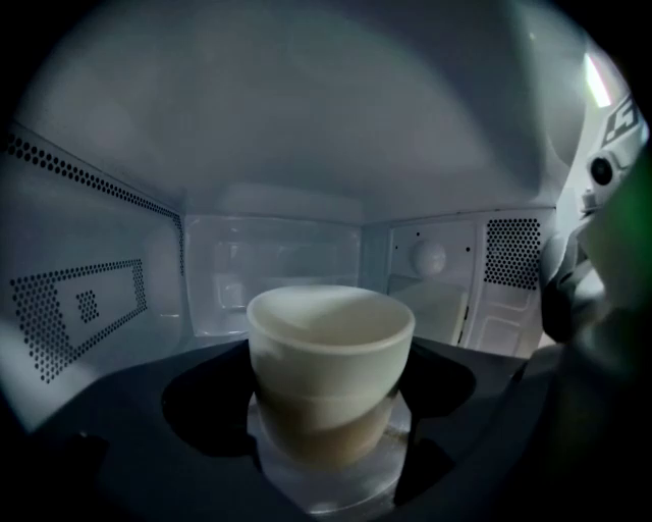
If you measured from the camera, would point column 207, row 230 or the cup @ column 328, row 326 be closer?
In the depth comparison of point column 207, row 230 and the cup @ column 328, row 326, the closer one is the cup @ column 328, row 326.
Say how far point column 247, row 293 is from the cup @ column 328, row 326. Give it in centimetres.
The 3D distance between point column 247, row 293 and the cup @ column 328, row 326 comes to 17.2 centimeters.
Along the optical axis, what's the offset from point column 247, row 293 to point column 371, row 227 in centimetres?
The front-to-back separation from point column 247, row 293 back to point column 371, row 227 is 3.4 centimeters.
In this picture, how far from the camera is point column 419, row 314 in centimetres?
Point column 419, row 314 appears at a camera distance of 16.9 centimeters.
